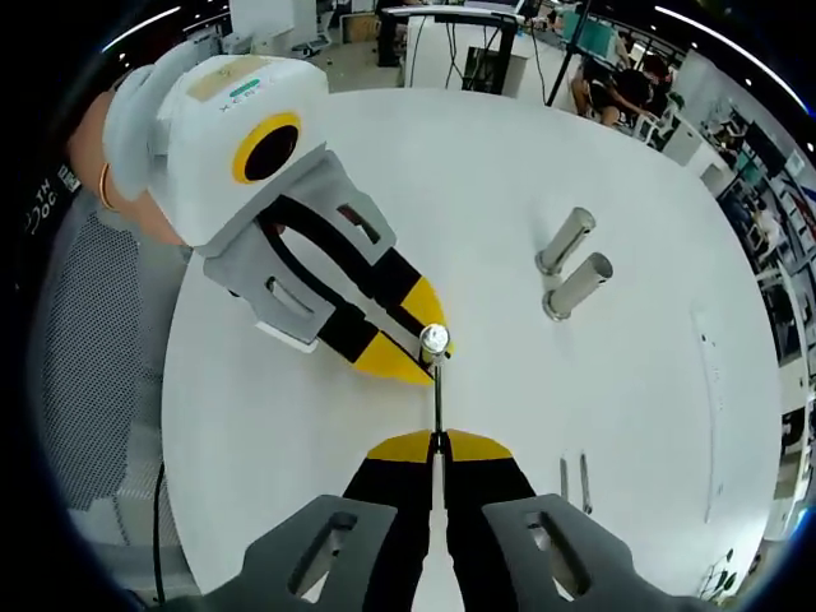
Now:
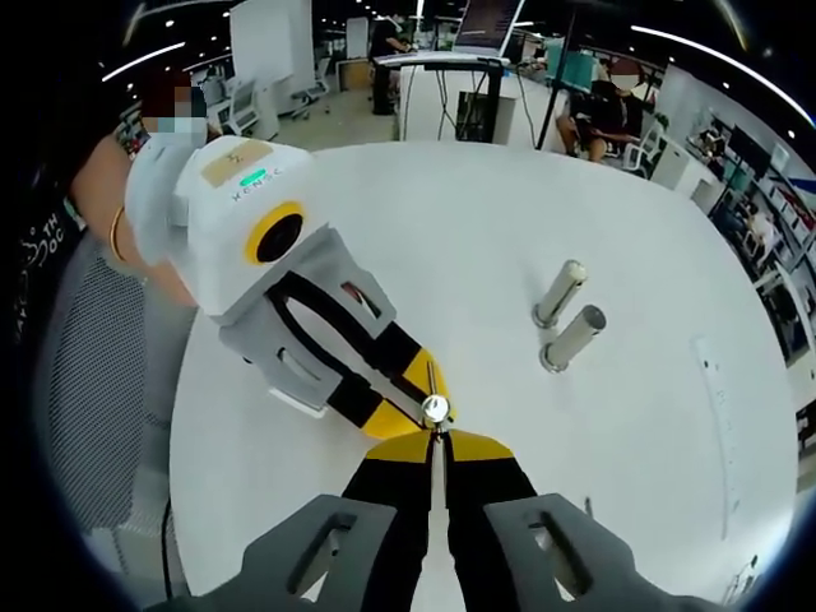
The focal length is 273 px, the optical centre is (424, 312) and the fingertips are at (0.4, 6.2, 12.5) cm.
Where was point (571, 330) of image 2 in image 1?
[576, 277]
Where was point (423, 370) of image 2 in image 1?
[422, 299]
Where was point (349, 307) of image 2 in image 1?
[346, 232]
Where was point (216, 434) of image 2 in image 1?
[205, 383]
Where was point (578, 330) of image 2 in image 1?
[584, 277]
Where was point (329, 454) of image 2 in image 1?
[321, 397]
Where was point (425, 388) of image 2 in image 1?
[423, 318]
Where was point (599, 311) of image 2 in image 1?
[607, 260]
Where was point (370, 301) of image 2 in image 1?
[368, 226]
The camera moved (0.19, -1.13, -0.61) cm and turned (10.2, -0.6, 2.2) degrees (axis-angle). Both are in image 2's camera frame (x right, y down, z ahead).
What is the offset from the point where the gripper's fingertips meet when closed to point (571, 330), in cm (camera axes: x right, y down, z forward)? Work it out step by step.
Match in image 1: (576, 277)
Lens distortion: too large to triangulate
Estimated depth ≈ 16.7 cm
Right of the camera ≈ 10.1 cm
Down from the camera ≈ 1.2 cm
From the fingertips = (right, down, depth) - fingertips = (10.1, 1.2, 16.7) - (0.4, 6.2, 12.5) = (9.7, -5.0, 4.2) cm
Would closing now pinch that exact spot? no
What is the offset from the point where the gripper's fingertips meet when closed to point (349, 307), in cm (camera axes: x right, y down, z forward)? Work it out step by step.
Match in image 1: (346, 232)
Lens distortion: too large to triangulate
Estimated depth ≈ 13.8 cm
Right of the camera = (x - centre x) * depth / focal length = (349 - 424) * 13.8 / 273 = -3.8 cm
Down from the camera = (y - centre y) * depth / focal length = (307 - 312) * 13.8 / 273 = -0.3 cm
From the fingertips = (right, down, depth) - fingertips = (-3.8, -0.3, 13.8) - (0.4, 6.2, 12.5) = (-4.2, -6.5, 1.3) cm
Would closing now pinch that exact spot? no
